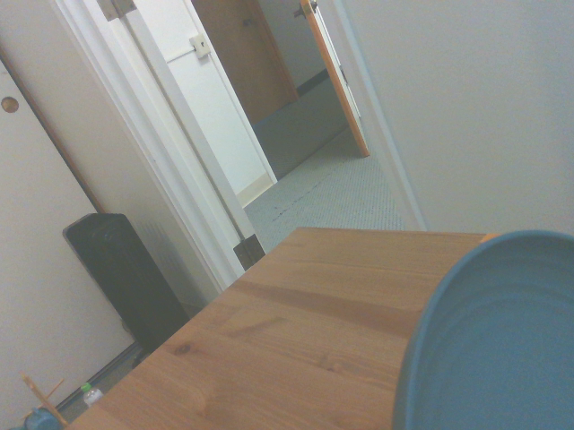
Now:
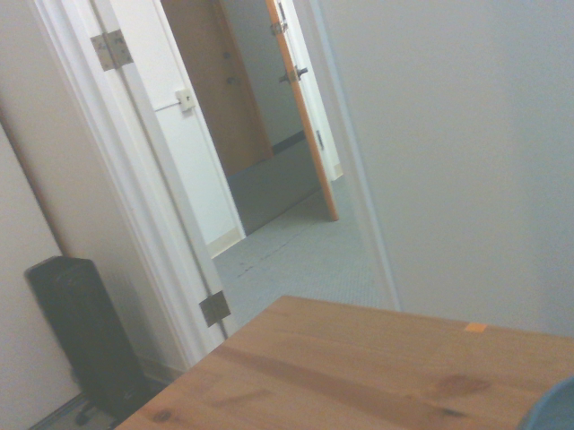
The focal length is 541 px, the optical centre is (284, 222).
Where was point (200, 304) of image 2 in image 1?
[234, 248]
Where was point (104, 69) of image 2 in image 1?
[108, 19]
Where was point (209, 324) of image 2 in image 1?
[245, 268]
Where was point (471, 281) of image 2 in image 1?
[497, 197]
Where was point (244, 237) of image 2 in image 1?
[276, 182]
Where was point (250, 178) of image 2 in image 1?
[277, 122]
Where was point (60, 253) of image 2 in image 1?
[95, 211]
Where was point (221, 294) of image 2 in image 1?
[254, 237]
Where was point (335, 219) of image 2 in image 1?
[366, 154]
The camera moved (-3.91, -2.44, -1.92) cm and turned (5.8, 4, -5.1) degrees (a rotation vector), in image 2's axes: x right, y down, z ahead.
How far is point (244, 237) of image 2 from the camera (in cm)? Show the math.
Match in image 1: (276, 182)
Lens distortion: small
Corrected for the turn = (276, 182) rotated by (-5.8, -4, 5.1) degrees = (239, 235)
Parallax in x = 239 − 244 = -5 px, too small to triangulate
Depth ≈ 426.6 cm
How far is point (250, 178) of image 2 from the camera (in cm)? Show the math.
Match in image 1: (277, 122)
Lens distortion: small
Corrected for the turn = (277, 122) rotated by (-5.8, -4, 5.1) degrees = (246, 176)
Parallax in x = 246 − 250 = -4 px, too small to triangulate
Depth ≈ 557.2 cm
